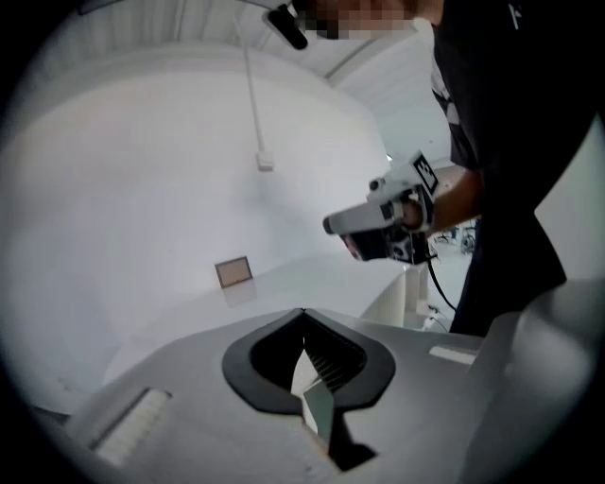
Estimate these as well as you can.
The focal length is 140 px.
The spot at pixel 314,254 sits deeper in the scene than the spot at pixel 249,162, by 0.218 m.
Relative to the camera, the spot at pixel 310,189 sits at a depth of 0.949 m.
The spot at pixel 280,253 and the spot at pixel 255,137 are 0.719 m apart.
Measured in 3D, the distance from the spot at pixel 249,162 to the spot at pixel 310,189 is 0.434 m.
